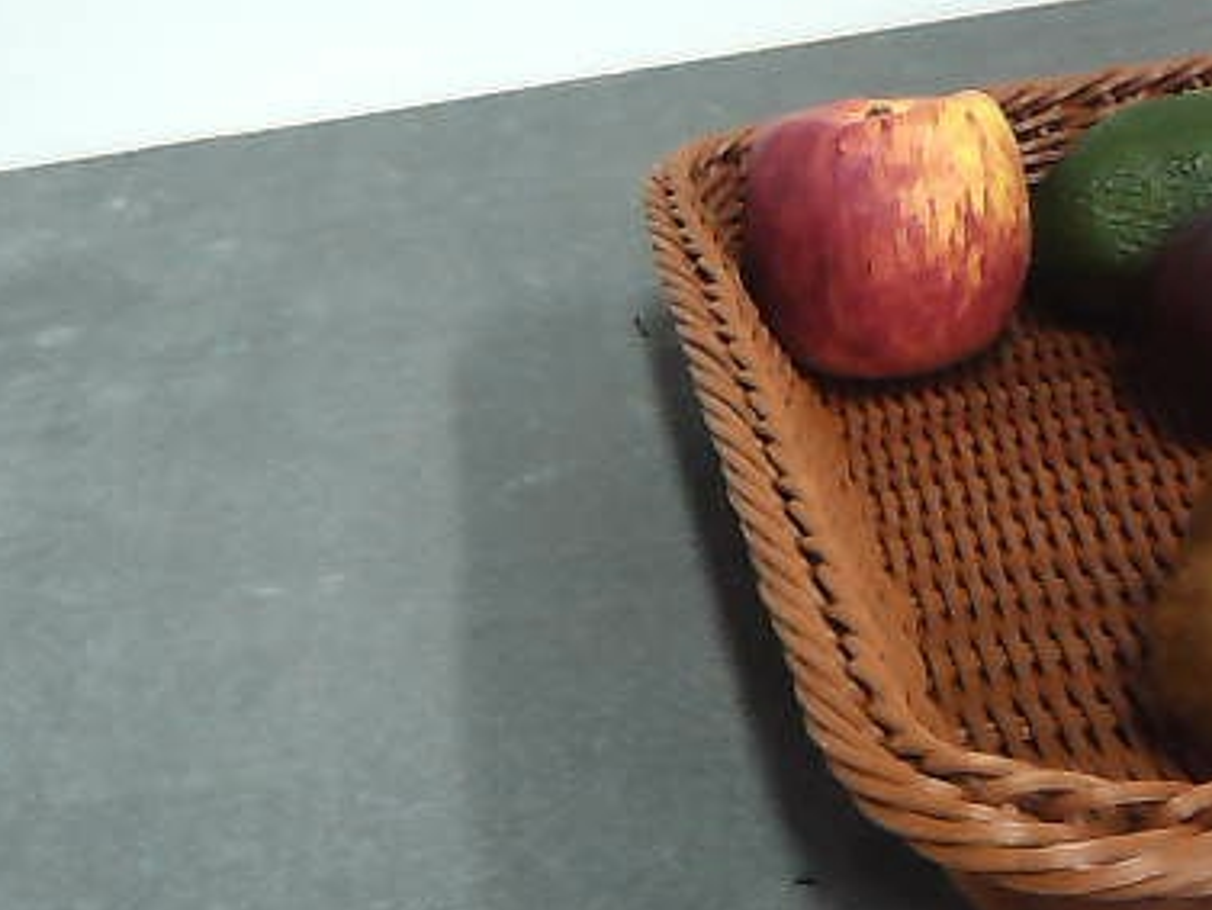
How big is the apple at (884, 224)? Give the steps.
Physical size ≈ 6.7 cm
Edges: (875, 101), (896, 374)
Apparent size = √((896 - 875)² + (374 - 101)²) = 274 px
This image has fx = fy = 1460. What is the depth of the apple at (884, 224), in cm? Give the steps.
Depth = focal length · physical size / apparent size = 1460 · 6.7 / 274 = 35.7 cm
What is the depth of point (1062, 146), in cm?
40.0
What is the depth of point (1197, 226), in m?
0.34
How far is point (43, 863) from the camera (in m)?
0.31
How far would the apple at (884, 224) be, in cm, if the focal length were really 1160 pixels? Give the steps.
Depth = focal length · physical size / apparent size = 1160 · 6.7 / 274 = 28.4 cm
